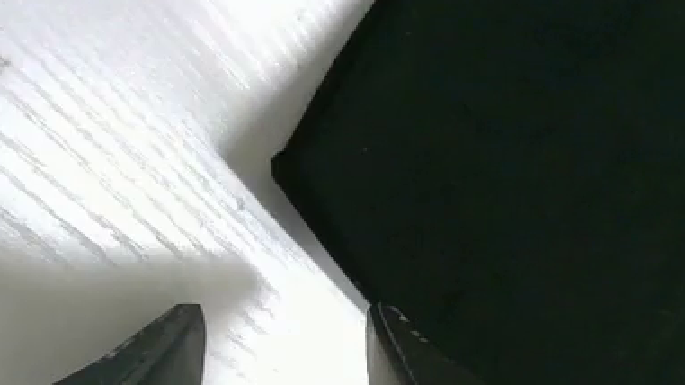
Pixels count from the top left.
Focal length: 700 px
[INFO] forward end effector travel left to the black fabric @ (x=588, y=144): 0.092 meters
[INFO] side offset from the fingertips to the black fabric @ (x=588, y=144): right by 0.101 meters
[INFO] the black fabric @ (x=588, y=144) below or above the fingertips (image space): above
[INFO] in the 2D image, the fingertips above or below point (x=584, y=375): above
